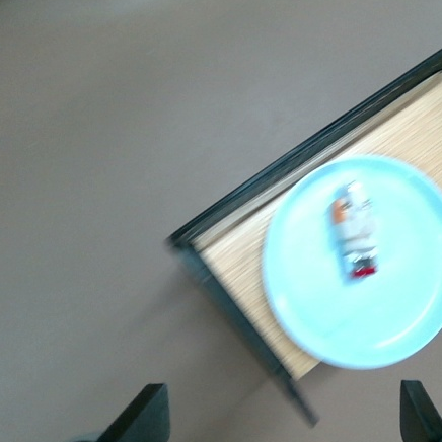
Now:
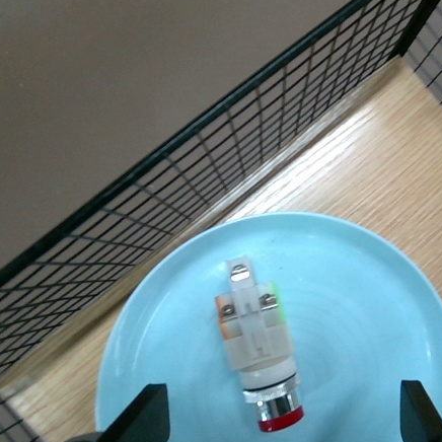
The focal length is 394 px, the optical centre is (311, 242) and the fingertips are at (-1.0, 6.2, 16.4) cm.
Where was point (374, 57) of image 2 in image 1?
[431, 71]
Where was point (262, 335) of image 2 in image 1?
[362, 221]
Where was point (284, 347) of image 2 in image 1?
[373, 229]
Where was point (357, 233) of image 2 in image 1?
[412, 175]
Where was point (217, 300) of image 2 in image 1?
[336, 201]
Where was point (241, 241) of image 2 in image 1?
[346, 172]
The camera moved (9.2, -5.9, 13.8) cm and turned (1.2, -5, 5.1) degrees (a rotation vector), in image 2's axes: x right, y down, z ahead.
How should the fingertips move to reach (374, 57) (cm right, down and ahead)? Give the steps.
In image 1: (431, 71)
Lens distortion: small
Without the rotation = (431, 71) rotated by (-1.2, 5, -5.1) degrees = (452, 64)
Parallax in x = 452 - 374 = 78 px
Pixels from centre = 452 - 311 = 141 px
Depth = (focal length * move right - pixels from centre * move ahead) / parallax = (394 * 9.2 - 141 * 13.8) / 78 = (3624.8 - 1945.8) / 78 = 1679 / 78 = 21.5 cm
Right of the camera = (x - centre x) * depth / focal length = (374 - 311) * 21.5 / 394 = 3.4 cm
Down from the camera = (y - centre y) * depth / focal length = (57 - 242) * 21.5 / 394 = -10.1 cm
Offset = (right, down, depth) - fingertips = (3.4, -10.1, 21.5) - (-1.0, 6.2, 16.4) = (4.4, -16.3, 5.1) cm
Between the fingers? no
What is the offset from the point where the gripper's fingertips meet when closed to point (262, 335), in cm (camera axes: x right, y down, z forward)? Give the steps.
In image 1: (362, 221)
Lens distortion: small
Without the rotation = (362, 221) rotated by (-1.2, 5, -5.1) degrees = (396, 223)
Parallax in x = 396 - 262 = 134 px
Pixels from centre = 396 - 311 = 85 px
Depth = (focal length * move right - pixels from centre * move ahead) / parallax = (394 * 9.2 - 85 * 13.8) / 134 = (3624.8 - 1173) / 134 = 2451.8 / 134 = 18.3 cm
Right of the camera = (x - centre x) * depth / focal length = (262 - 311) * 18.3 / 394 = -2.3 cm
Down from the camera = (y - centre y) * depth / focal length = (335 - 242) * 18.3 / 394 = 4.3 cm
Offset = (right, down, depth) - fingertips = (-2.3, 4.3, 18.3) - (-1.0, 6.2, 16.4) = (-1.3, -1.9, 1.9) cm
Between the fingers? no
